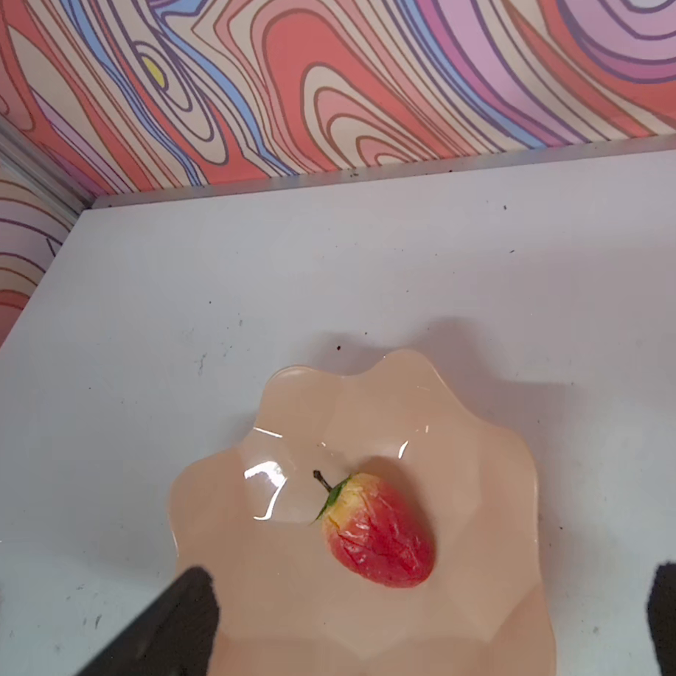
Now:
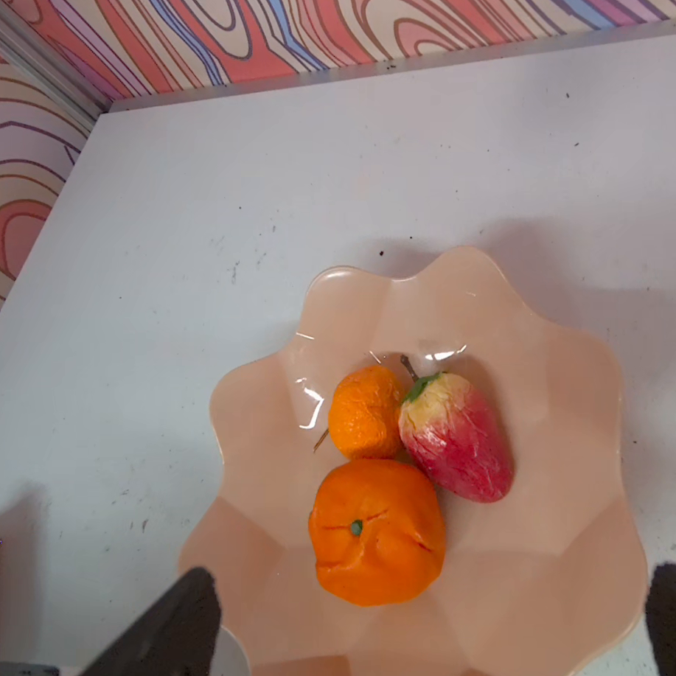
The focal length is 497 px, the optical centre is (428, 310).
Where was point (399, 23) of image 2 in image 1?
[360, 140]
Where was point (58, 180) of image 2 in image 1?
[38, 271]
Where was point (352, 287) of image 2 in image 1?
[306, 385]
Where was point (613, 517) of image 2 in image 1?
[530, 604]
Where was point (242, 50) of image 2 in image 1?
[219, 157]
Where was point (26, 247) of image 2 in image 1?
[0, 336]
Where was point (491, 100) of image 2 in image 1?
[439, 209]
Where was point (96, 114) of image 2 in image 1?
[79, 210]
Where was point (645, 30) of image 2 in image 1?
[571, 152]
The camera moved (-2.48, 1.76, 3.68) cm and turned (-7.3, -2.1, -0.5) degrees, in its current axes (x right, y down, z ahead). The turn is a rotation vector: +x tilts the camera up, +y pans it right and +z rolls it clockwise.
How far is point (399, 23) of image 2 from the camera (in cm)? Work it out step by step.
In image 1: (360, 140)
Lens distortion: small, but non-square pixels can throw off triangulation
Depth ≈ 47.9 cm
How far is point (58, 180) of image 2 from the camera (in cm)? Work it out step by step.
In image 1: (38, 271)
Lens distortion: small, but non-square pixels can throw off triangulation
Depth ≈ 64.9 cm
